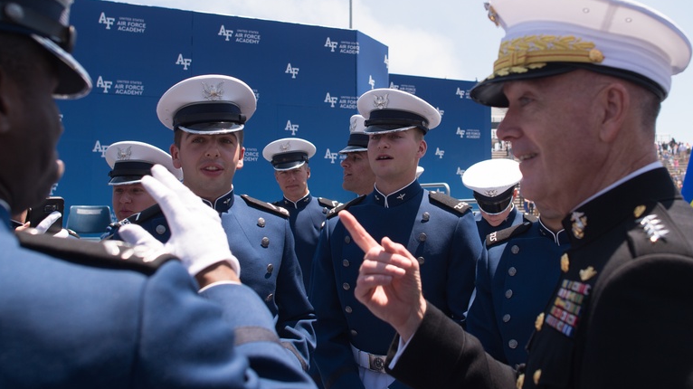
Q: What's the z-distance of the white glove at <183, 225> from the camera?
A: 115 cm
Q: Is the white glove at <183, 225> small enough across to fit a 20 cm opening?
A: Yes
